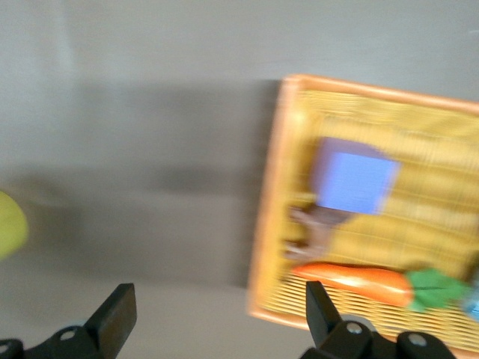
axial distance tip to the tape at pixel (8, 225)	0.233 m.
the yellow tray at pixel (272, 194) distance along gripper axis	0.141 m.
gripper-frame vertical shift to the yellow tray at pixel (272, 194)	0.029 m up.
sideways alignment to the yellow tray at pixel (272, 194)	0.045 m to the right.
sideways move to the tape at pixel (8, 225)	0.308 m to the left.
